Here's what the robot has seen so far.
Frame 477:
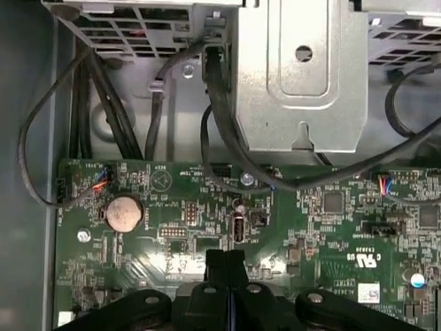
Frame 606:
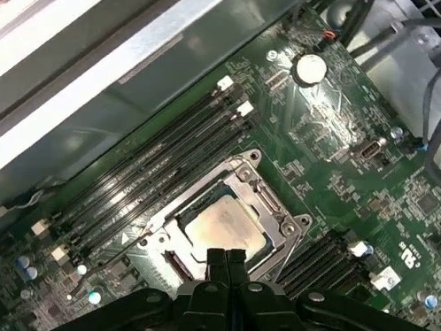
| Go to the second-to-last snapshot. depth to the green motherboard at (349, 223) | 0.207 meters. |
